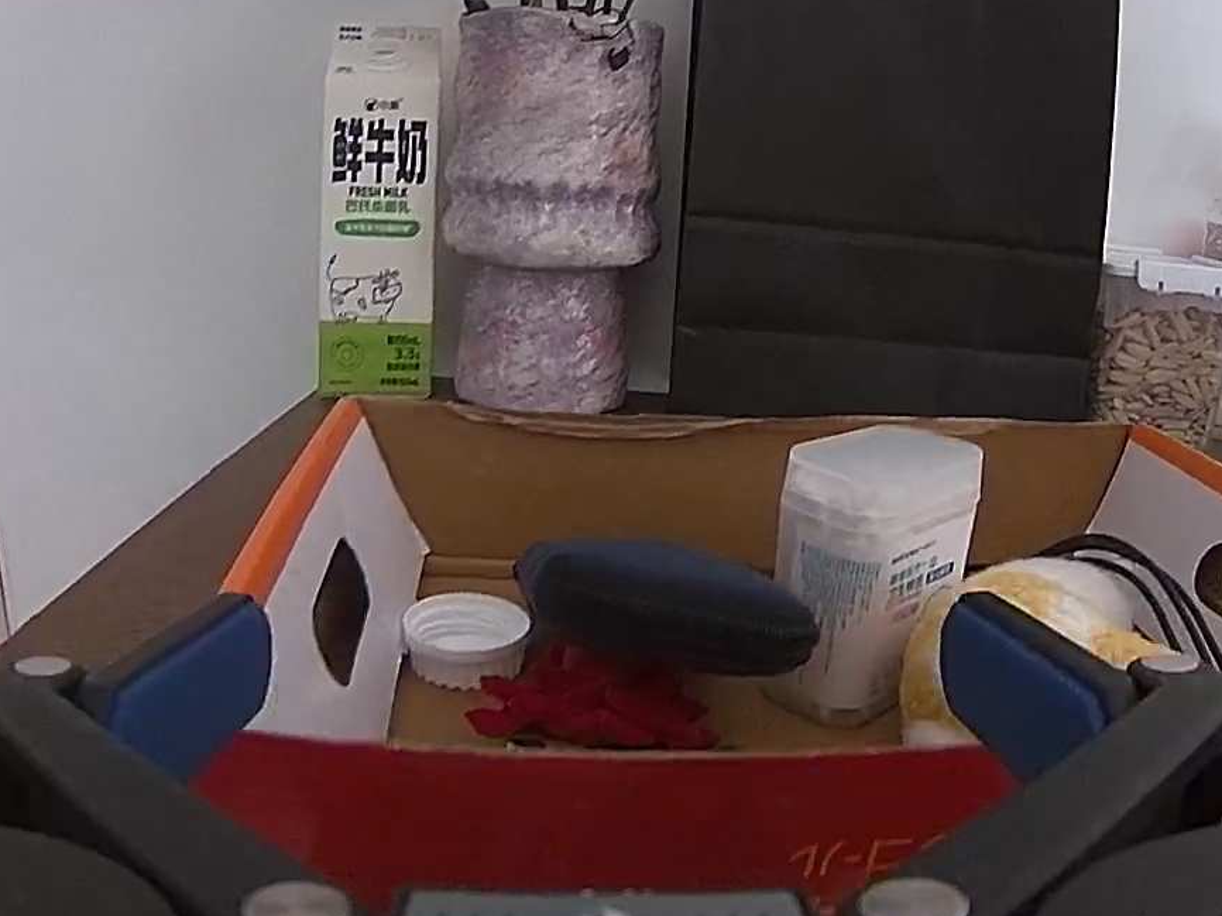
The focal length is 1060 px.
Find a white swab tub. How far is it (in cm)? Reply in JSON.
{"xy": [879, 570], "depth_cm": 30.0}
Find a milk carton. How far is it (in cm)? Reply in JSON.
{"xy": [381, 218], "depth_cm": 64.0}
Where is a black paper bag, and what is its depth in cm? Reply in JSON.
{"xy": [900, 161], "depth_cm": 59.8}
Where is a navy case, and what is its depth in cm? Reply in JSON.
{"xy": [668, 609], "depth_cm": 25.2}
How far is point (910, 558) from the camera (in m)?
0.306
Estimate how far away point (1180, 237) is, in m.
0.696
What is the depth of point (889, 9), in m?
0.589
